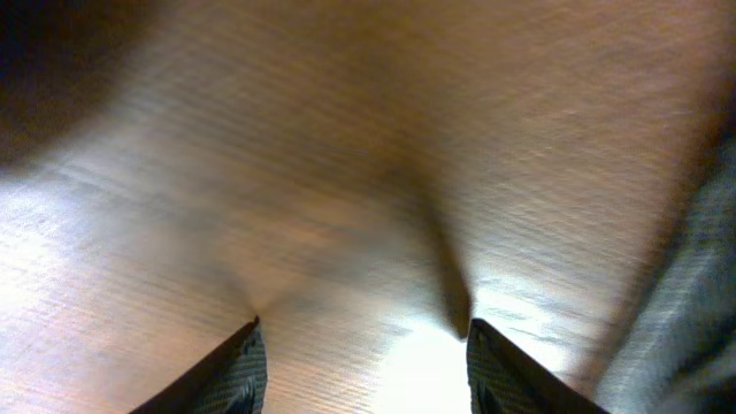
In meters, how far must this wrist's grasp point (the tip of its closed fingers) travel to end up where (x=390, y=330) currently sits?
0.008

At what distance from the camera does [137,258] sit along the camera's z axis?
0.09 metres

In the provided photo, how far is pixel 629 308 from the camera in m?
0.10

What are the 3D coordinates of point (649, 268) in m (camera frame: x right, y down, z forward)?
(0.074, 0.016, 0.098)

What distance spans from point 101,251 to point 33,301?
0.02m

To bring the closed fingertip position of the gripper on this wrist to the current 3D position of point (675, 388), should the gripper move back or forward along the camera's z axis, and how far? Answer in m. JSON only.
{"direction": "forward", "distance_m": 0.018}

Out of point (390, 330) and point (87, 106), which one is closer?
point (87, 106)

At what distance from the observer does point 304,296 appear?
94 mm

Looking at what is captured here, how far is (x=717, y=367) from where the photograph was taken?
112 mm

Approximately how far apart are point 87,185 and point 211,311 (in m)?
0.04

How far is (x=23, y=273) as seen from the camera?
0.285ft

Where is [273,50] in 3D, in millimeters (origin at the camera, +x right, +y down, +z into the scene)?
(-19, -32, 75)

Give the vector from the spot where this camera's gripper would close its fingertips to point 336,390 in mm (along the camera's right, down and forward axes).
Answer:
(-8, 18, 10)

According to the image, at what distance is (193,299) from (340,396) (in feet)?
0.16

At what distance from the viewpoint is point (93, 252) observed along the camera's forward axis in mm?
86

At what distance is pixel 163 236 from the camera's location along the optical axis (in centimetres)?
8.6

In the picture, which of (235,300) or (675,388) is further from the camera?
(675,388)

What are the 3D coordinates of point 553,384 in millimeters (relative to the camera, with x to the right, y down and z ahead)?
(31, 30, 62)

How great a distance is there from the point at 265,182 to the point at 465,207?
1.84 inches

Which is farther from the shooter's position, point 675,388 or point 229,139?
point 675,388

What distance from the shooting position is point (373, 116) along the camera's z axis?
8.0cm

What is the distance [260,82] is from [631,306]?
11.2 centimetres

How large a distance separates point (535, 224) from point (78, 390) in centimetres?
12.7

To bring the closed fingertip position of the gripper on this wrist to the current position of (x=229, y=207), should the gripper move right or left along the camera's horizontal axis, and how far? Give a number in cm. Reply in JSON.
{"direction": "left", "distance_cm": 3.1}

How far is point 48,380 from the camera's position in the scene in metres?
0.10
